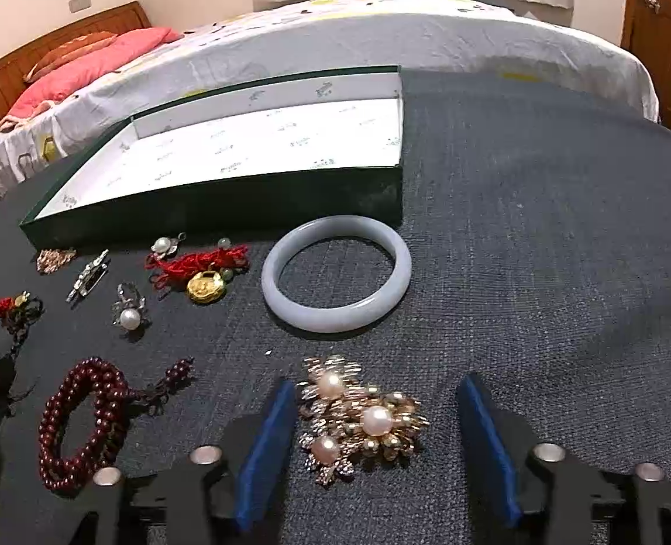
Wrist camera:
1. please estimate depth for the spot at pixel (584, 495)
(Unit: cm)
4.8
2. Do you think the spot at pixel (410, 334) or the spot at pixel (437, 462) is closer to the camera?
spot at pixel (437, 462)
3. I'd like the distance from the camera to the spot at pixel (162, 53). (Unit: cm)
84.7
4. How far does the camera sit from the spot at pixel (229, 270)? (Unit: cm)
17.6
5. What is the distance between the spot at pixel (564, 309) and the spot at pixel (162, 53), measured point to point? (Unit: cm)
117.7
